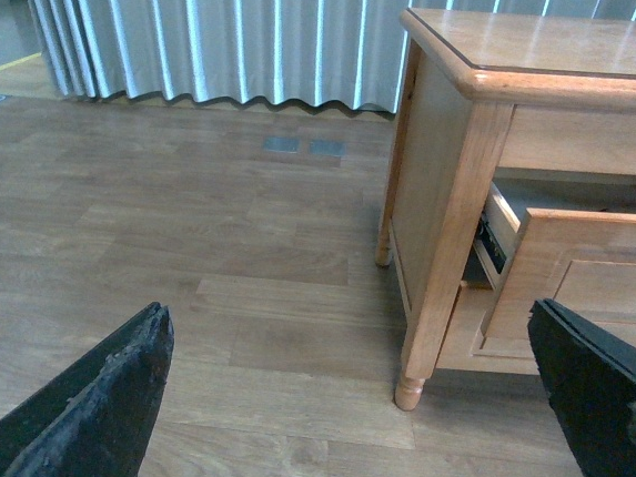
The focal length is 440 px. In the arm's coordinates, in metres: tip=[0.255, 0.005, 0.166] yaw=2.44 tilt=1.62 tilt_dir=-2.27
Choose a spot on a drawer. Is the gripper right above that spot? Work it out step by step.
Drawer: at (576, 244)
Going straight down, the gripper lands: below the image
Gap right in the image ≈ 0.218 m
Gap up in the image ≈ 0.236 m
Image right, in the arm's axes = (cos(yaw), sin(yaw)) = (cos(2.44), sin(2.44)) = (-0.764, 0.645)
Image up, in the arm's axes = (-sin(yaw), cos(yaw)) = (-0.645, -0.764)
Move = gap right × image right + gap up × image up = 0.218 × (-0.764, 0.645) + 0.236 × (-0.645, -0.764) = (-0.319, -0.040) m
Goal = tip + move = (0.255, 0.005) + (-0.319, -0.040) = (-0.064, -0.035) m
Distance to move = √((-0.319)² + (-0.040)²) = 0.321 m
Lined up (within 0.02 m)? 0.321 ≥ 0.02, so no
